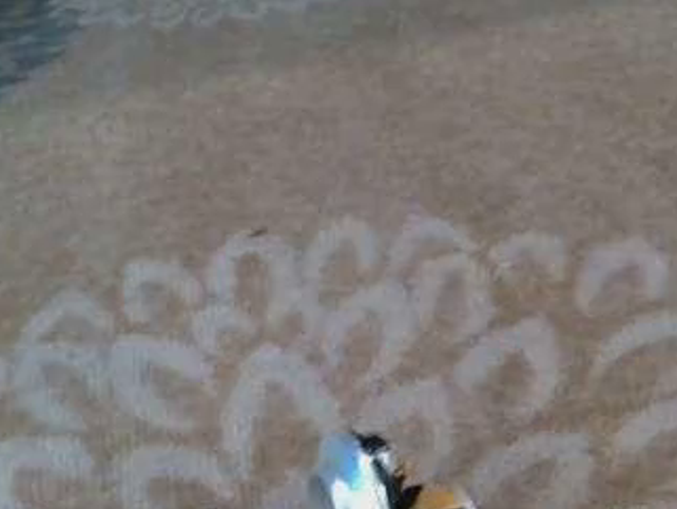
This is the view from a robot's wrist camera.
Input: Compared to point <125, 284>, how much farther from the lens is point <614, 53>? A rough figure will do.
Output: Approximately 14 centimetres.
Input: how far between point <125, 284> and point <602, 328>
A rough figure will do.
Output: Roughly 21 centimetres.
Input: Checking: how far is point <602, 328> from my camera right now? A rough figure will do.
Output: The depth is 32 centimetres.
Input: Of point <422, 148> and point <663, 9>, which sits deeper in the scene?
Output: Point <663, 9> is the farther one.
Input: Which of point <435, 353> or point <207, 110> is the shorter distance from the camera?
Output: Going with point <435, 353>.
